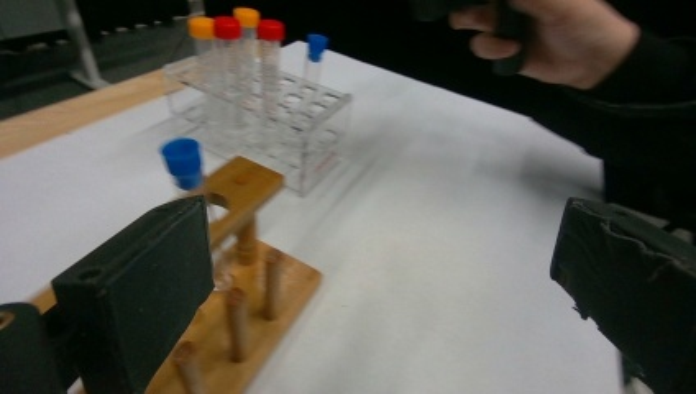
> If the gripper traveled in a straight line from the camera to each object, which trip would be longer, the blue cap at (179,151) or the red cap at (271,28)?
The red cap.
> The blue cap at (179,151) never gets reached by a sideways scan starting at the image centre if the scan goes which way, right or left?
Right.
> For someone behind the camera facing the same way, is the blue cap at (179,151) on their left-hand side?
Yes.
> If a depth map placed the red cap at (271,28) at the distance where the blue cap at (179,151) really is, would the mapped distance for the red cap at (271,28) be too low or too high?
Too low.
